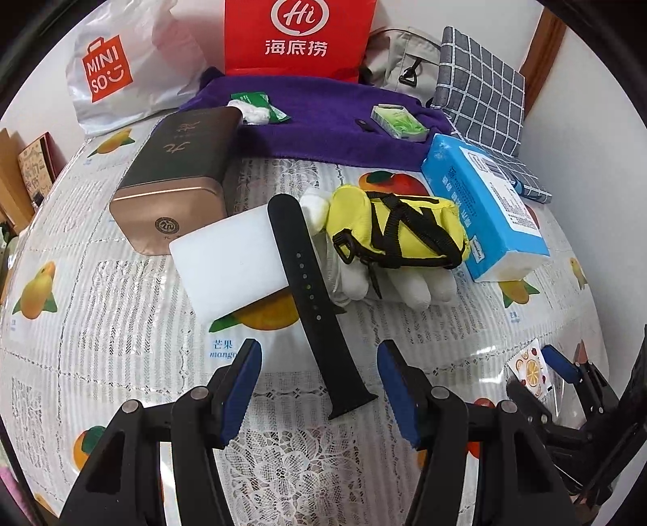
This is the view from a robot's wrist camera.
Operator: how far away is the point at (251, 476) from the camera in this shot
No need to be exact. Don't use digits.
Robot: eleven centimetres
Operator: Check whether the distance from the camera to the purple towel at pixel (323, 121) is below 69 centimetres.
Robot: yes
Operator: From where this photo was taken, how far away is the black watch strap at pixel (311, 291)? No need to be exact. Don't use digits.
Robot: fourteen centimetres
Operator: the depth at the yellow pouch at pixel (396, 230)? No need to be exact. Don't use digits.
Robot: fourteen centimetres
Operator: Give the depth of the white sponge block at pixel (230, 263) relative to the camera. No need to be exact. Don't use digits.
Robot: thirteen centimetres
Operator: How far is the blue tissue pack at pixel (485, 211) from me, looking through this camera? No need to be exact. Don't use digits.
Robot: seventeen centimetres
Operator: Determine whether the bronze tin at pixel (177, 178) or the point at (144, 423) is closer to the camera.
Robot: the point at (144, 423)
